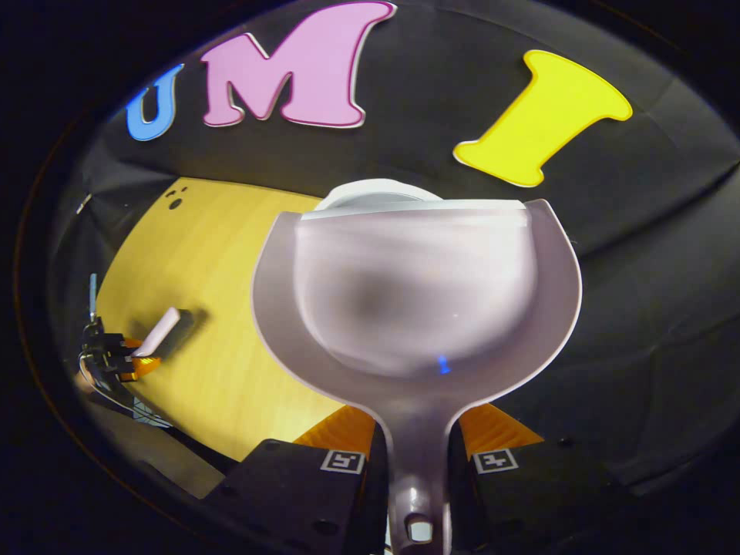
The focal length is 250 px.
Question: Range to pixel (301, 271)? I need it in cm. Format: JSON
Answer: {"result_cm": 18.1}

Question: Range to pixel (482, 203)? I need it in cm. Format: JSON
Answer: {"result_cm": 15.6}

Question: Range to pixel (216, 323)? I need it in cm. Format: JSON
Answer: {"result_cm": 31.6}

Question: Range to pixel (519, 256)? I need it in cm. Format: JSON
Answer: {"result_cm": 15.0}

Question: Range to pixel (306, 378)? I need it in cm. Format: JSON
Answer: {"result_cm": 12.0}

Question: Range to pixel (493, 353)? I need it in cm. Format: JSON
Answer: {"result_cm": 13.7}

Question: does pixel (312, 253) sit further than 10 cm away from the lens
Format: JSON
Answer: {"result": true}

